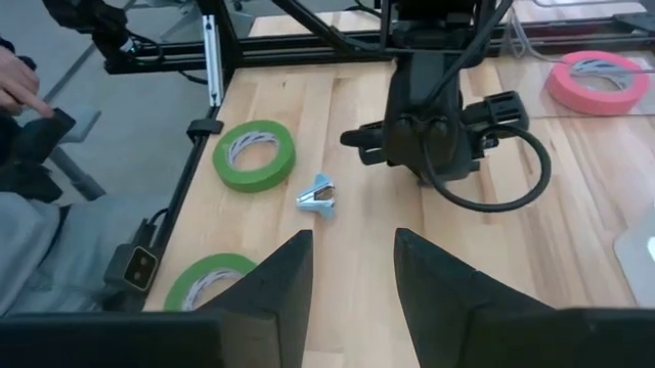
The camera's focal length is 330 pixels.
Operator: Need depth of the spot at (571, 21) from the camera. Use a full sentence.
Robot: The image puts the spot at (571, 21) at a depth of 58.4 cm.
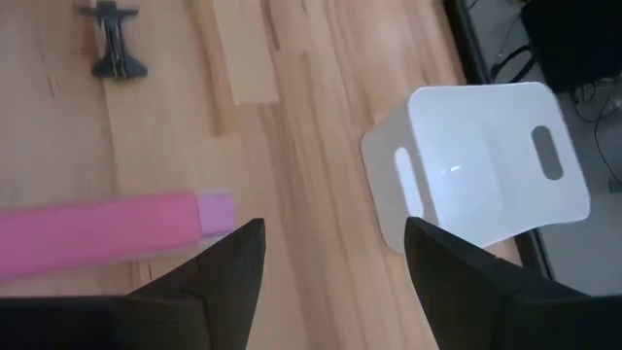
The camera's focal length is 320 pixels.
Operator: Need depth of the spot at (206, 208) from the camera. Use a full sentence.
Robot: The image puts the spot at (206, 208) at a depth of 19.5 cm.
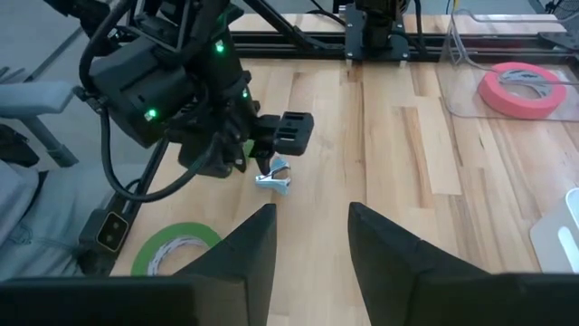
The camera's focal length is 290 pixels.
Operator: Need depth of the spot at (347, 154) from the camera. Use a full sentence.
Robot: The image puts the spot at (347, 154) at a depth of 47.1 cm.
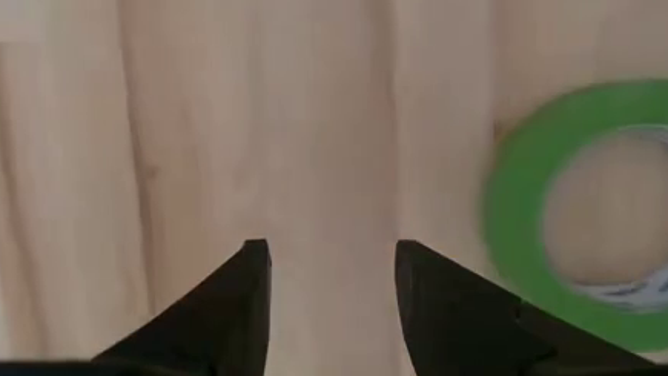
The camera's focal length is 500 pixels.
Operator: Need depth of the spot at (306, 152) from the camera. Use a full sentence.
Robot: The image puts the spot at (306, 152) at a depth of 25.4 cm.
